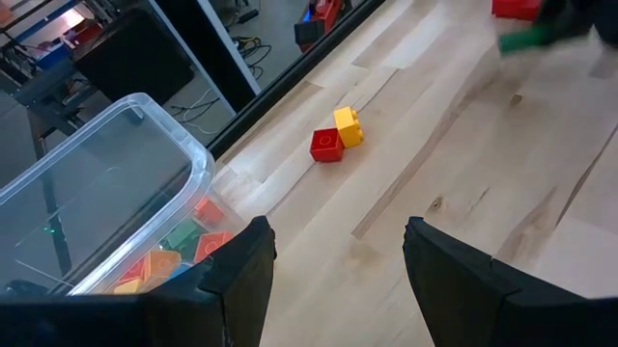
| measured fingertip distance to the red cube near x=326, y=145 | 0.244 m. |
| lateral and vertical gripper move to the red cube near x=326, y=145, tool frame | Right 0.006 m and down 0.030 m. |
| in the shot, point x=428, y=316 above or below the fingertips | Below. |
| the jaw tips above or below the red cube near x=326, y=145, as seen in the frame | Below. |
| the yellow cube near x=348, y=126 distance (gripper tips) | 0.240 m. |
